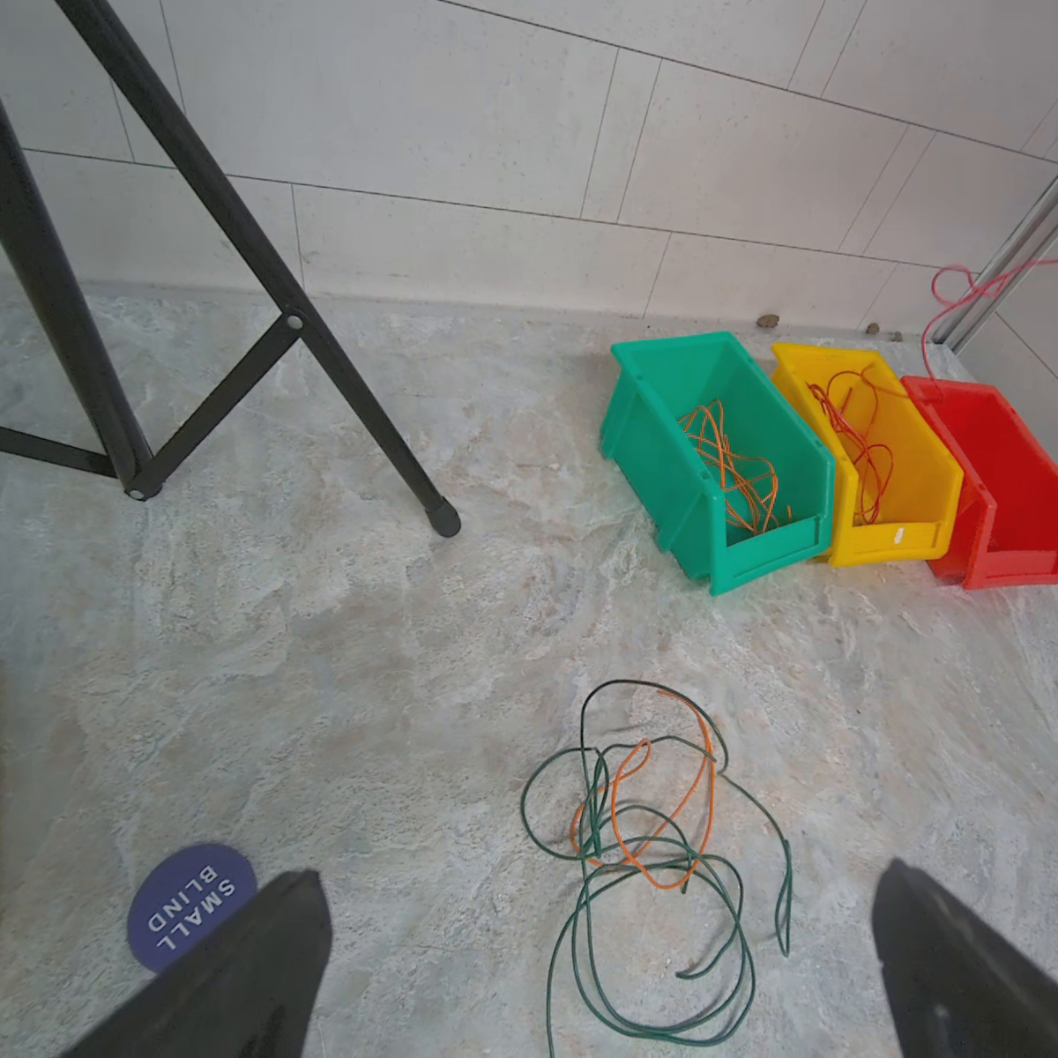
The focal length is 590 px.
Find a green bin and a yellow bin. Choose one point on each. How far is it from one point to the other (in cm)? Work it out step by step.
Green bin: at (677, 372), depth ≈ 47.1 cm
Yellow bin: at (919, 504), depth ≈ 49.2 cm
Offset in the image plane ≈ 22.6 cm
Depth offset = 49.2 − 47.1 = 2.1 cm
Straight-line distance = √(offset in the image plane² + depth offset²) = √(22.6² + 2.1²) = 22.7 cm
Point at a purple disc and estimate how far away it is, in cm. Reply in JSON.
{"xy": [201, 883], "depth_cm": 25.8}
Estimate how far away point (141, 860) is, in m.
0.258
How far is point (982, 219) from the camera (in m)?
0.668
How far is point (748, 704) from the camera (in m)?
0.391
